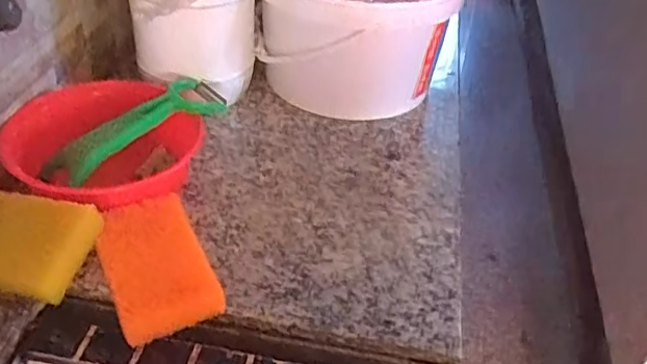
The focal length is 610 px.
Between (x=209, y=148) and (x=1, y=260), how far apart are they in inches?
9.65

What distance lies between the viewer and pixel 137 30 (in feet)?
2.131

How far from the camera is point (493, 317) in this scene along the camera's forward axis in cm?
156.5

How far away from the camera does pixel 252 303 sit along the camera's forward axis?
0.480m

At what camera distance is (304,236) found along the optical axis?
21.59 inches

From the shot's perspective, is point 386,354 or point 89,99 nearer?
point 386,354

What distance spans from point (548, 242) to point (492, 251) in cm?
18.3

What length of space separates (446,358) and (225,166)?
0.960 ft

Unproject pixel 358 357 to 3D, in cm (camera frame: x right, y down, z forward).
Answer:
(2.7, 13.5, 47.2)

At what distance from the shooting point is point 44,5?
58.8cm

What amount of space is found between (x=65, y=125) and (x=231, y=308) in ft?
0.837

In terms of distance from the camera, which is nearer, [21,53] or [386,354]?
[386,354]

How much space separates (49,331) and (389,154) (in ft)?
1.232

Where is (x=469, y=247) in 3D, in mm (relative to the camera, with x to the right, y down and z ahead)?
(403, 179, 1684)

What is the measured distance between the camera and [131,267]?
18.25 inches

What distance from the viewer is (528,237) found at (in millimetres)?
1723

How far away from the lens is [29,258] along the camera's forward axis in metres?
0.447

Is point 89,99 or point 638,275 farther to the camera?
point 638,275

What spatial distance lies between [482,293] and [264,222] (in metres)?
1.139

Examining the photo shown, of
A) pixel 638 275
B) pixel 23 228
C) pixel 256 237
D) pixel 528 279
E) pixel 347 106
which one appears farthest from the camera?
pixel 528 279

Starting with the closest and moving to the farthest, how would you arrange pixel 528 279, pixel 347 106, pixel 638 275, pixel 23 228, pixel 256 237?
pixel 23 228 → pixel 256 237 → pixel 347 106 → pixel 638 275 → pixel 528 279

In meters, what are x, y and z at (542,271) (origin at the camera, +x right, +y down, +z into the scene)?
(0.619, 0.254, 1.724)

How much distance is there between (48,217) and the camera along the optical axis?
47.3cm
